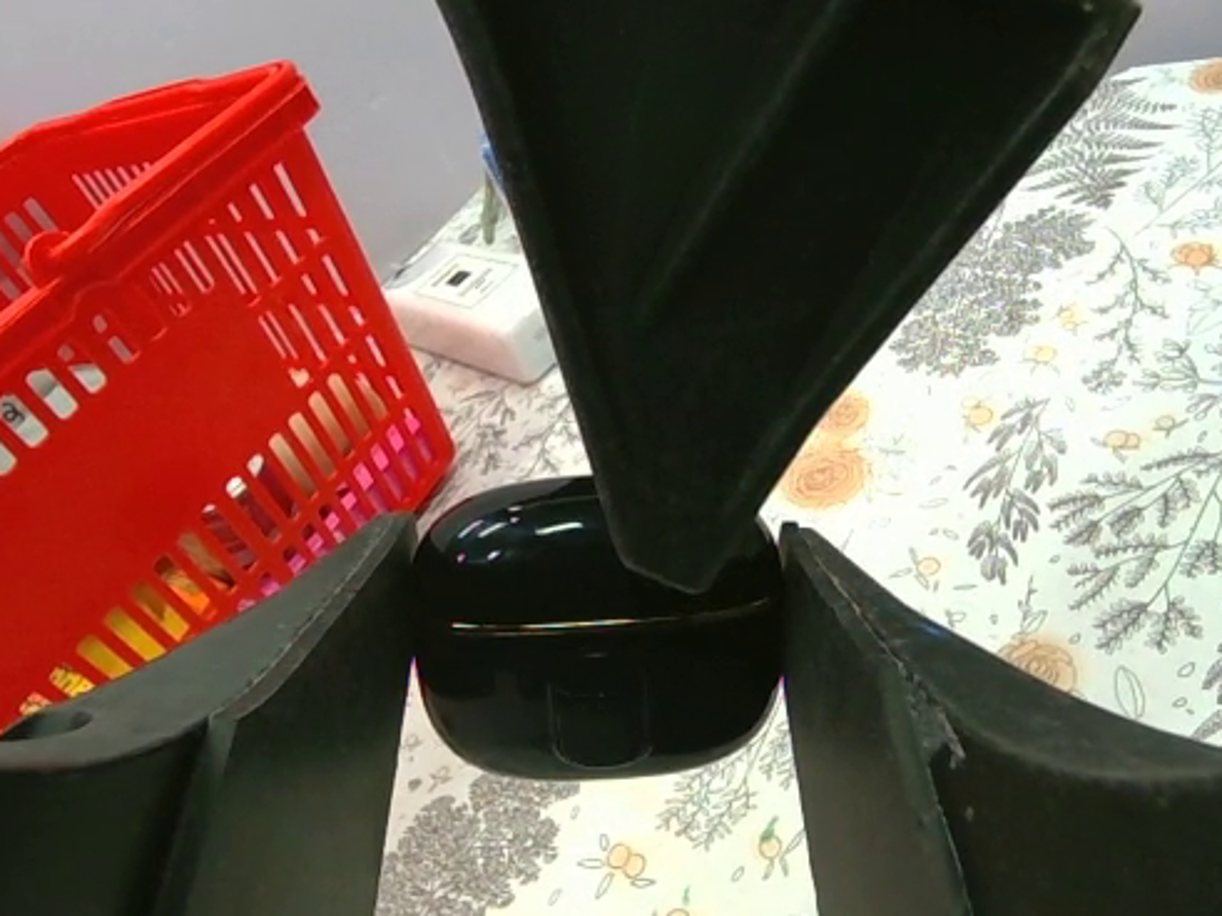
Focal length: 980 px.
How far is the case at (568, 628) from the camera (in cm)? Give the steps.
Actual size: about 5.0 cm
Endpoints: (416, 628), (780, 628)
Apparent size = 780 - 416 = 364 px
Distance from the camera = focal length * actual size / apparent size = 980 * 5.0 / 364 = 13.5 cm
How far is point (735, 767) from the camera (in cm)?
37.3
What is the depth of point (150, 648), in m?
0.44
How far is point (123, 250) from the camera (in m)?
0.39
